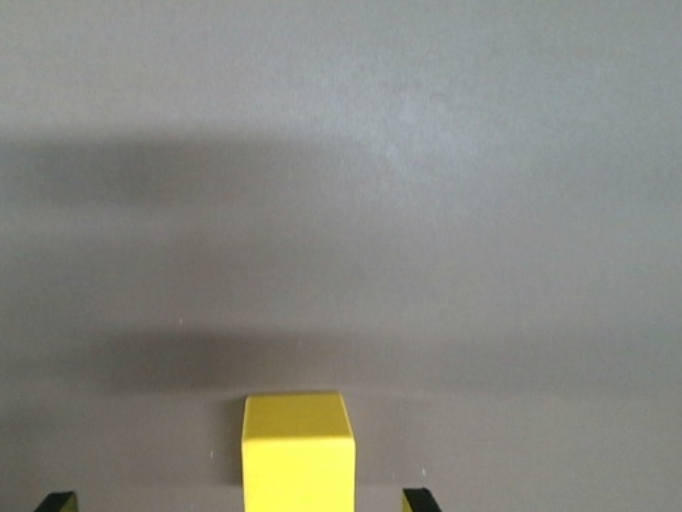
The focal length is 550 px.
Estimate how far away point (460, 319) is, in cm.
27.1
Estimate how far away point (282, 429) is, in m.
0.25
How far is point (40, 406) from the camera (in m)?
0.28
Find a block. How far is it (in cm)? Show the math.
Position in the image: (301, 463)
Edges: (241, 465), (355, 465)
Size in the image = 355 - 241 = 114 px
Physical size ≈ 4.9 cm
Distance from the camera = focal length × physical size / size in the image = 550 × 4.9 / 114 = 23.6 cm
